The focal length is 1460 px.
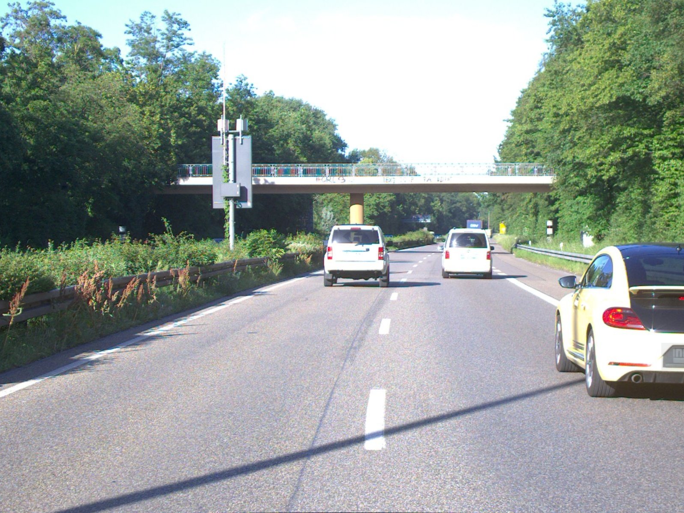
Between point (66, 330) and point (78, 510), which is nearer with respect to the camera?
point (78, 510)

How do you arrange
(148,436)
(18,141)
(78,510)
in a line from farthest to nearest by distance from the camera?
1. (18,141)
2. (148,436)
3. (78,510)

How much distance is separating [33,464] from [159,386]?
4.82 m

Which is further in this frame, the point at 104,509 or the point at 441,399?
the point at 441,399

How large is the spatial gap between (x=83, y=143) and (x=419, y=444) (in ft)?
217

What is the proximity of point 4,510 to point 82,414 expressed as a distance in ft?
13.3

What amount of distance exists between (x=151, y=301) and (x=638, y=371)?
42.1ft

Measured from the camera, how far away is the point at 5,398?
13.1m

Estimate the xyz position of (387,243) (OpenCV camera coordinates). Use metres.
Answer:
(1.26, -0.34, 40.43)

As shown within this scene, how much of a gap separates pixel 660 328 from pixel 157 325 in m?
12.1

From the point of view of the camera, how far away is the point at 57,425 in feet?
37.5

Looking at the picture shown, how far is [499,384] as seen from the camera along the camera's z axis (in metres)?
15.0

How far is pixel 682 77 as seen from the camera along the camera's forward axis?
159 feet

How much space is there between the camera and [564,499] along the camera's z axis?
8.62m

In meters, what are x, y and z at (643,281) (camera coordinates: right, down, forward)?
(2.67, 0.22, 12.96)

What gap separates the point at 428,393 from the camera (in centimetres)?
1402

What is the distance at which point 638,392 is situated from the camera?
12441 millimetres

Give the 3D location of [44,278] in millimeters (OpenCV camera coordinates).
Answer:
(-3661, 276, 18004)

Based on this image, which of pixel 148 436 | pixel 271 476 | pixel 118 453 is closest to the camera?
pixel 271 476

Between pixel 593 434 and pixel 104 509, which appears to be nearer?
pixel 104 509

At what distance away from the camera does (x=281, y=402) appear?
13.1 metres

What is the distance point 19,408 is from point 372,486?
14.7 feet

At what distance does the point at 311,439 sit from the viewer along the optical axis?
428 inches
